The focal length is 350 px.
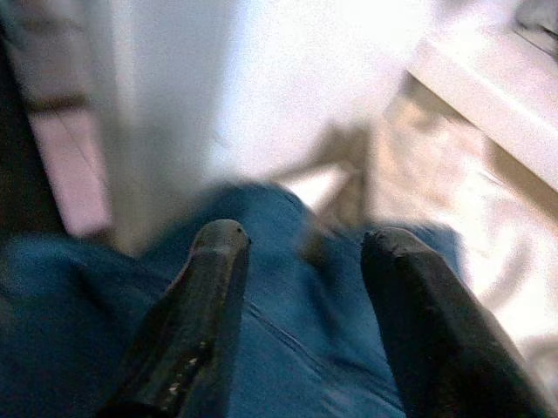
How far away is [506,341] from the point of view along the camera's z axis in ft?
0.198

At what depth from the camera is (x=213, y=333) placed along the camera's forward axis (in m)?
0.060

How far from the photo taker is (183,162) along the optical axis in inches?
9.36

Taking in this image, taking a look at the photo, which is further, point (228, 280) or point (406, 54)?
point (406, 54)

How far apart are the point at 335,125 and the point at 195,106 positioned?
0.511ft

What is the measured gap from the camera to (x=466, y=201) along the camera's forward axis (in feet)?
0.720

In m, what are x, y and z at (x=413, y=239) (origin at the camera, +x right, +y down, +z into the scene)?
(0.033, 0.008, 0.087)

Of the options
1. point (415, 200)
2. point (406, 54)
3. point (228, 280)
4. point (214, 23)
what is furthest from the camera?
point (406, 54)

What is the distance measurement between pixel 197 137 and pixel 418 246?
6.58 inches

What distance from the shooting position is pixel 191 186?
0.828 feet

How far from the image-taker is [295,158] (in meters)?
0.319

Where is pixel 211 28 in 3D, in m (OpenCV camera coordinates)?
(-0.032, -0.083, 0.166)

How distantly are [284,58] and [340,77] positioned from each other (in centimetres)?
7.3

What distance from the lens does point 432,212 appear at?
0.694 feet

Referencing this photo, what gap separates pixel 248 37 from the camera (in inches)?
7.06

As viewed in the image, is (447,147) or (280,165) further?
(280,165)

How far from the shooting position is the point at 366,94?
315mm

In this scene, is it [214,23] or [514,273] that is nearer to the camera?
[214,23]

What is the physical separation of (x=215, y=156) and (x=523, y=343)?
223 mm

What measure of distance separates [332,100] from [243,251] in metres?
0.225

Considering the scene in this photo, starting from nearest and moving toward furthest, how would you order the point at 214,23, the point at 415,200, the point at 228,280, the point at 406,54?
the point at 228,280 → the point at 214,23 → the point at 415,200 → the point at 406,54

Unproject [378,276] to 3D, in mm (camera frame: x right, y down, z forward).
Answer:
(25, 18, 88)

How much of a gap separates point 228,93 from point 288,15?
0.169 feet
